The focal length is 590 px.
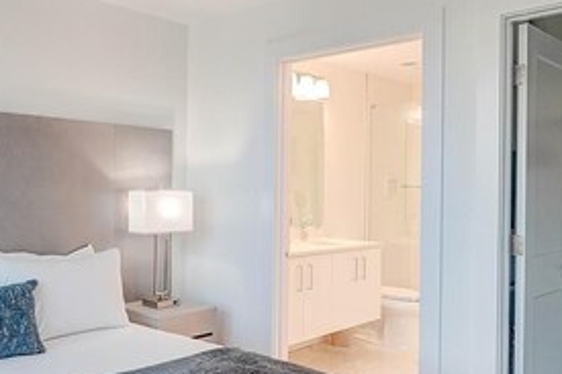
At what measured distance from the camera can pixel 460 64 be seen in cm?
303

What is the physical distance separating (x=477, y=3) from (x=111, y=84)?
2040 millimetres

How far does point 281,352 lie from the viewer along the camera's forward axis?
3.71 metres

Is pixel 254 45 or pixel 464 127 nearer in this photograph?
pixel 464 127

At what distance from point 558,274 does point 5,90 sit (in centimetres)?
302

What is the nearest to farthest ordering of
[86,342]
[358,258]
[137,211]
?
[86,342] < [137,211] < [358,258]

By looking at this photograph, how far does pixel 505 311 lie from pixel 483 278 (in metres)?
0.17

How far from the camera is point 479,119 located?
2968mm

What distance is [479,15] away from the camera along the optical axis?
2.98 meters

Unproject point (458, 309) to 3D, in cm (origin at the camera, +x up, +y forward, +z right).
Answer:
(-58, 301, 81)

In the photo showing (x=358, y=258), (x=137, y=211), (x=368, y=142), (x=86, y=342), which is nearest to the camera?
(x=86, y=342)

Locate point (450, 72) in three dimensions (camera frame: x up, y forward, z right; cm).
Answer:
(55, 306, 78)

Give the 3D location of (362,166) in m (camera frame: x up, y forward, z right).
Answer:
(0.18, 5.71, 0.70)

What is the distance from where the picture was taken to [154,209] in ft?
11.3

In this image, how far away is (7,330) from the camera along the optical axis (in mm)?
2330

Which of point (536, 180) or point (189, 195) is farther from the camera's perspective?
point (189, 195)

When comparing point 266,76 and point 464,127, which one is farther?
point 266,76

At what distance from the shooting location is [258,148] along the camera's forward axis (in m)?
3.75

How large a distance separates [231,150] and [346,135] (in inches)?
71.5

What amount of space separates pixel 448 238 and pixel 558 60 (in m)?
1.07

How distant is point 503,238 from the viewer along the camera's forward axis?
2922 mm

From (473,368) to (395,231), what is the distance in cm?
288

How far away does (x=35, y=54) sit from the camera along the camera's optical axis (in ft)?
10.3
